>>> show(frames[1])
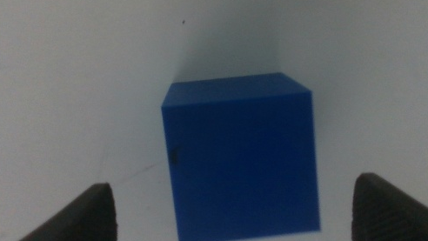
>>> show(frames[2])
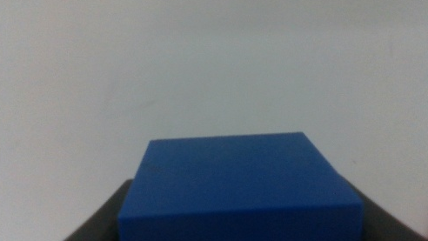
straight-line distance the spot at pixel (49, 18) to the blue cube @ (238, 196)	16 centimetres
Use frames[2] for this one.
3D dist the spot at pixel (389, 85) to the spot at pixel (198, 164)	15 centimetres
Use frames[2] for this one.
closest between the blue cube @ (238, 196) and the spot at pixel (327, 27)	the blue cube @ (238, 196)
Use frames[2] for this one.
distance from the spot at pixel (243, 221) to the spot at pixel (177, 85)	14 centimetres
